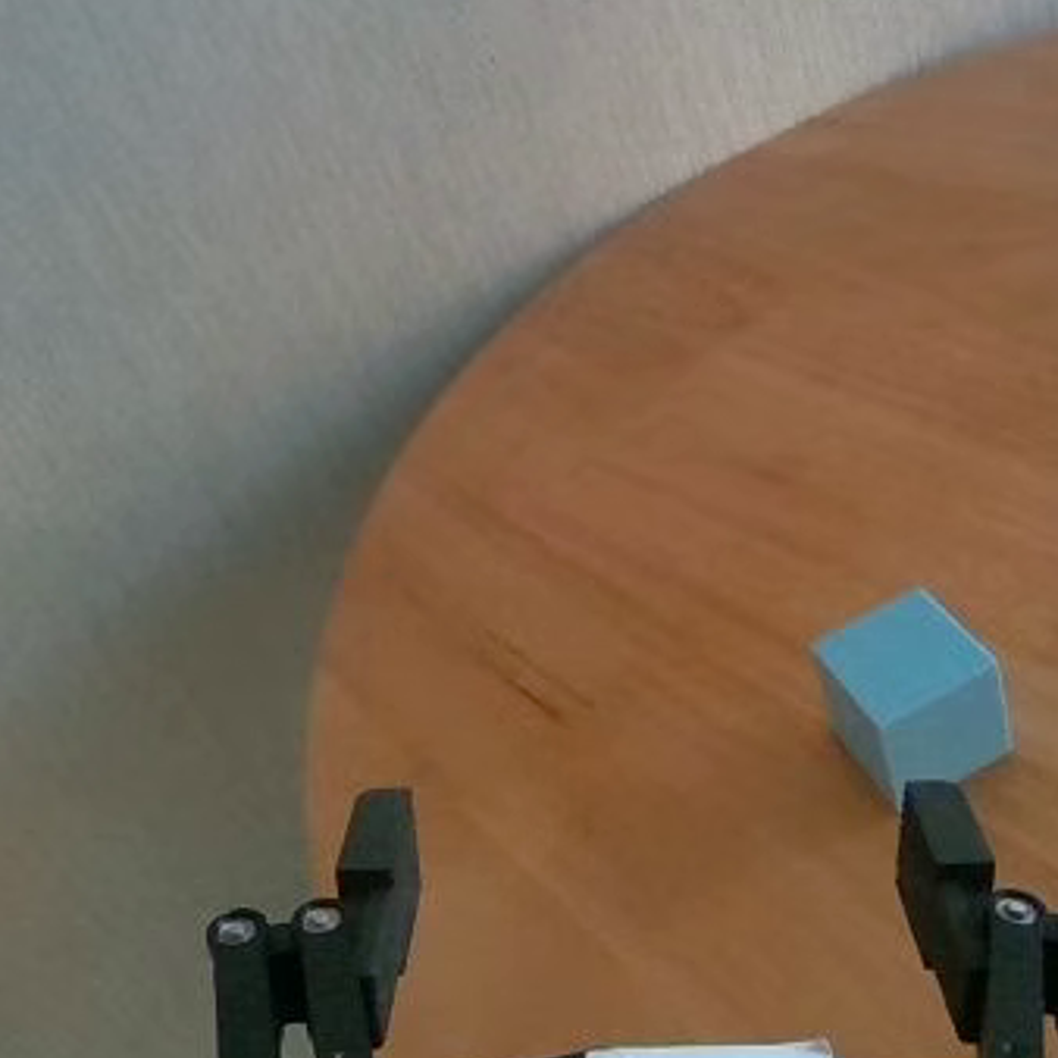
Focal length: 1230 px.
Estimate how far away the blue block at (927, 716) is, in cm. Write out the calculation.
Physical span ≈ 4.2 cm
Endpoints: (873, 609), (959, 780)
Span in the image = √((959 - 873)² + (780 - 609)²) = 191 px
Distance = focal length · physical span / span in the image = 1230 · 4.2 / 191 = 27.0 cm
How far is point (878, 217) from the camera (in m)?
0.48
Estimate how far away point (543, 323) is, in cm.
50.0
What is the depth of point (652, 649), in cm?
33.7
